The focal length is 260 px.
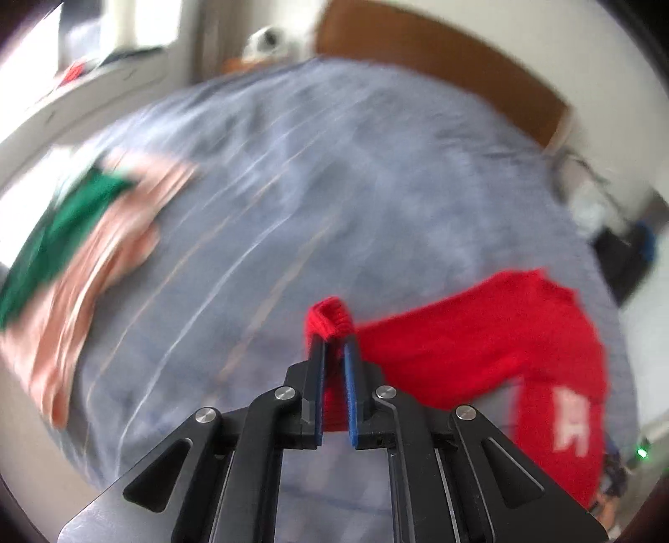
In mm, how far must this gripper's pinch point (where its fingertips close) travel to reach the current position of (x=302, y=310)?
100

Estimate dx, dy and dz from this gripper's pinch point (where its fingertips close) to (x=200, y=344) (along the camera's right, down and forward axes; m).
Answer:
(-0.106, 0.021, 0.053)

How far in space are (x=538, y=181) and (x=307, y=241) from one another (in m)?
1.299

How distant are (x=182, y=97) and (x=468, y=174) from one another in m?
0.781

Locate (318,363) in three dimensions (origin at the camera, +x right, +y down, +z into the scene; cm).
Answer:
(-0.5, 3.2, 9.1)

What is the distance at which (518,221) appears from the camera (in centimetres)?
50.6

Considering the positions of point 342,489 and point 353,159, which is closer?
point 342,489

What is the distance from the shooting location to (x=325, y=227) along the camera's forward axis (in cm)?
29.7

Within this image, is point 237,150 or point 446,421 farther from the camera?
point 237,150

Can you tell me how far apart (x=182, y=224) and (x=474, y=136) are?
3.989 ft

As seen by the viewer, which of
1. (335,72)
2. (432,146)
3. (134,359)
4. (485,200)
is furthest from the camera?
(335,72)

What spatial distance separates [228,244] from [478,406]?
31.4 centimetres

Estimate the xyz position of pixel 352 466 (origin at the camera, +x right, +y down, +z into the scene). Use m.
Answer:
(0.015, 0.143, 0.154)

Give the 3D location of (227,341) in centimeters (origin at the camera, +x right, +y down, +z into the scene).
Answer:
(-8.6, 5.4, 19.3)

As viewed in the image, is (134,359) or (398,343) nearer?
(134,359)

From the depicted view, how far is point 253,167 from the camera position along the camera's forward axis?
1.121 feet

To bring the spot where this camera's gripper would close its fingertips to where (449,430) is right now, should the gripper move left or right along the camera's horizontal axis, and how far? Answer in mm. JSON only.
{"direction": "right", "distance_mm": 35}

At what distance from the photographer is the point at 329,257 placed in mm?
270

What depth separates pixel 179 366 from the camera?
0.551 ft

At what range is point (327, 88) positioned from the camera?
71.5 centimetres

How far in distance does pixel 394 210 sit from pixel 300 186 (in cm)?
13.8

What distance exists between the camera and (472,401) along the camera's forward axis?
8.58 inches

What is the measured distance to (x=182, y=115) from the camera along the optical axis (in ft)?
1.298

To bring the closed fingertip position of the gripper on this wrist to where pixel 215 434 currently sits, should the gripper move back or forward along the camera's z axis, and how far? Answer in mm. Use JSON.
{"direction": "back", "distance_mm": 74}

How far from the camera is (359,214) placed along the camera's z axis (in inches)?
12.97

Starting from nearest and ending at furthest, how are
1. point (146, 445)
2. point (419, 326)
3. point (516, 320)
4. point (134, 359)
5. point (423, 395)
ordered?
point (146, 445)
point (134, 359)
point (423, 395)
point (419, 326)
point (516, 320)

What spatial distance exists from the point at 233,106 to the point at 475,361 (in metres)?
0.612
